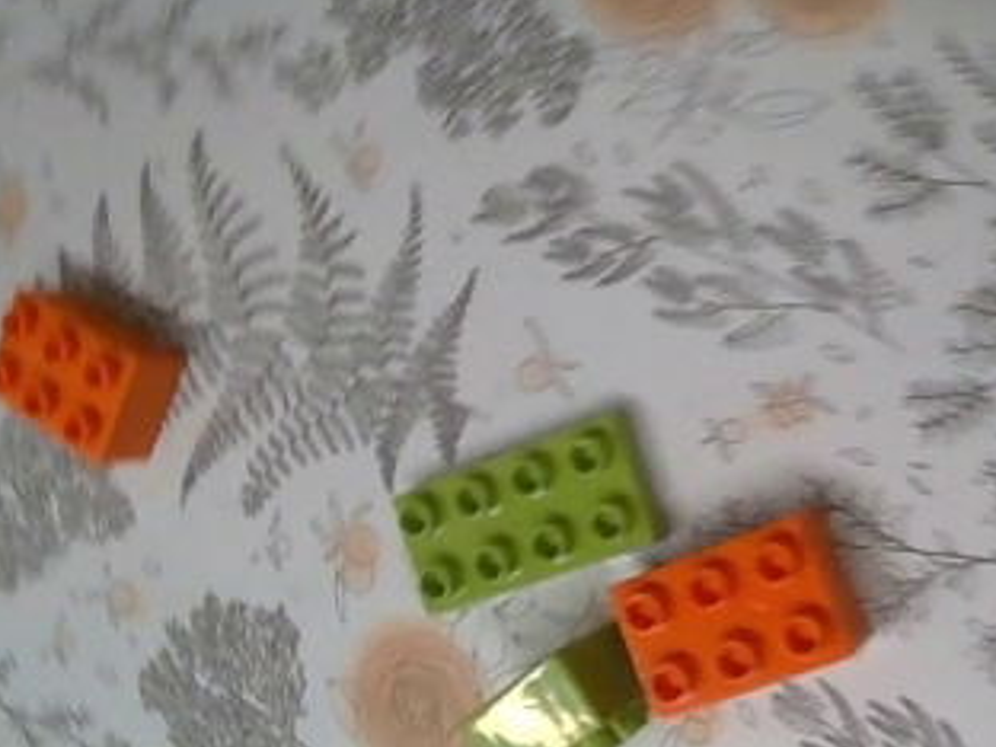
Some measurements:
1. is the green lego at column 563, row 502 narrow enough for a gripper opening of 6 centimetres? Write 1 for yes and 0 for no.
1
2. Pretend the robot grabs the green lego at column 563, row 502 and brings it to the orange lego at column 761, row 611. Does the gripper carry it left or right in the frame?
right
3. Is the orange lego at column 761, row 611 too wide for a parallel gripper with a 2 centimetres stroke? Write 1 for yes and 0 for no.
1
